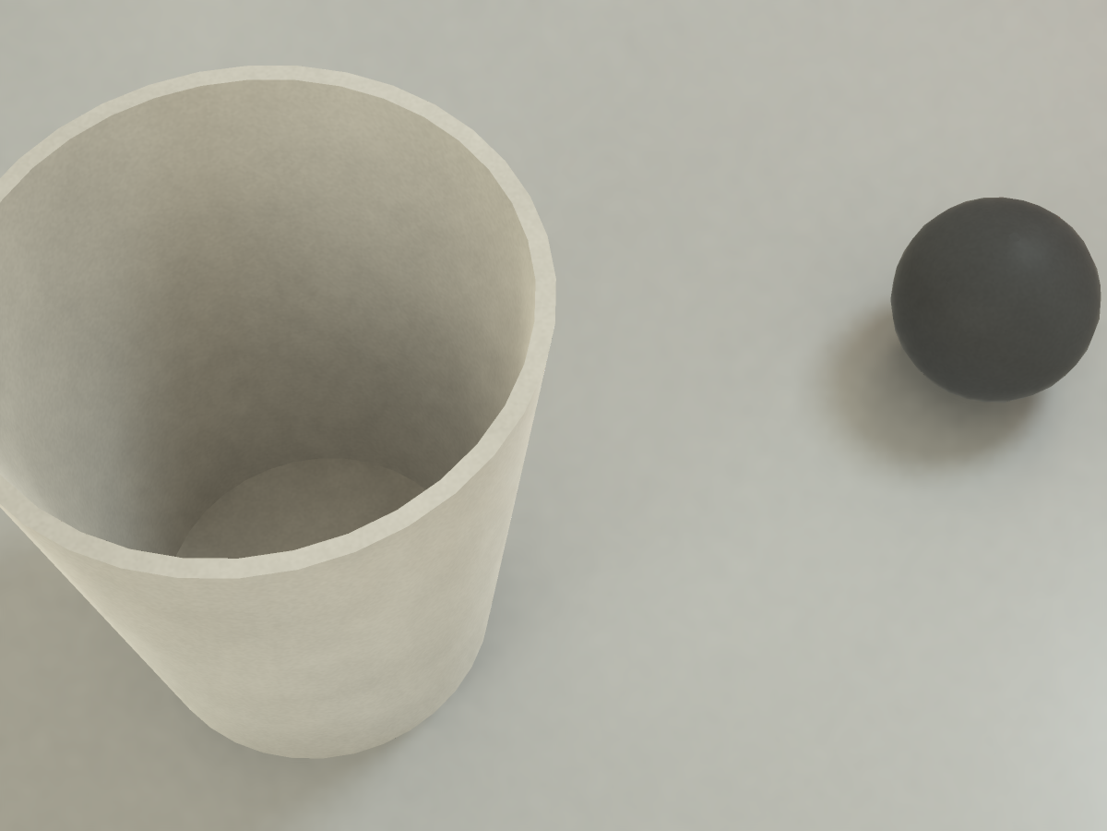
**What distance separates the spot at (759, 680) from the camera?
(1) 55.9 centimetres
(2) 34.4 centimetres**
(2) 34.4 centimetres

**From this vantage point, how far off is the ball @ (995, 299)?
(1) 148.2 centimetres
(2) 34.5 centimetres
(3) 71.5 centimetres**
(2) 34.5 centimetres

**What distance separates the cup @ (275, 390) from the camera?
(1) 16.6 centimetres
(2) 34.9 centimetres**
(2) 34.9 centimetres

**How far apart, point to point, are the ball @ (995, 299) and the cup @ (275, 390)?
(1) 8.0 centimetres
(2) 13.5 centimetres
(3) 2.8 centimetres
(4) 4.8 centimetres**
(2) 13.5 centimetres

